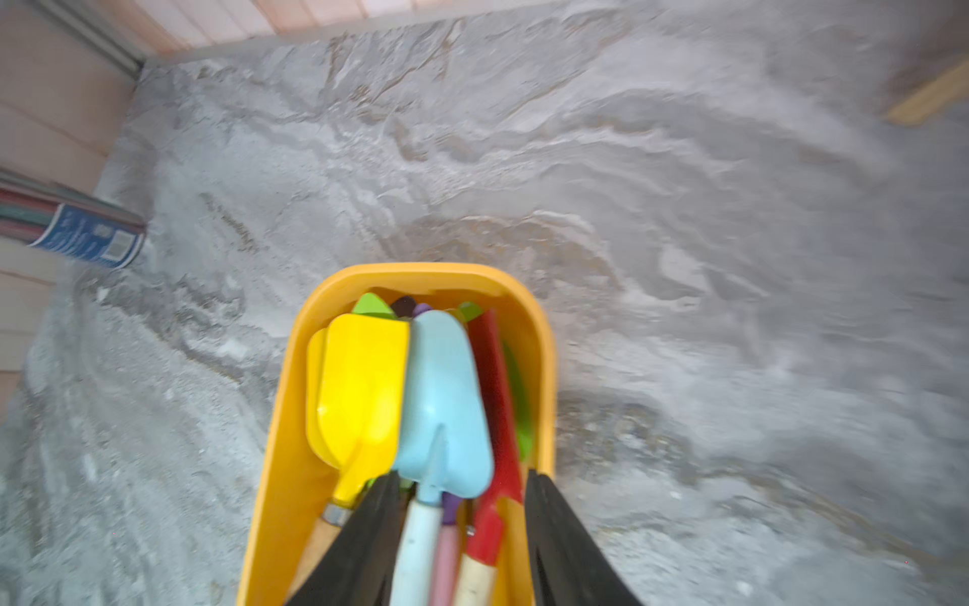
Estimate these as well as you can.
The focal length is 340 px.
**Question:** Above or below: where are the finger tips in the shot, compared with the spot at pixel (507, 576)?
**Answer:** above

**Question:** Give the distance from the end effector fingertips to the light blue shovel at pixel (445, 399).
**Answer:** 93 mm

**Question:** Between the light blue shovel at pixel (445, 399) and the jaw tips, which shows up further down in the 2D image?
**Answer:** the jaw tips

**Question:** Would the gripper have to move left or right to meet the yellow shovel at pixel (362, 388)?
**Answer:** left

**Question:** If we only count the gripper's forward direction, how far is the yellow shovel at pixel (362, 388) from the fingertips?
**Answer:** 96 mm

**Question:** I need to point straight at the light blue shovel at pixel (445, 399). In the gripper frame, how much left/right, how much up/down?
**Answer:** 12 mm to the left, then 42 mm down

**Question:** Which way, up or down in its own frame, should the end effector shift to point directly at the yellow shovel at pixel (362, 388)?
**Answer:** down

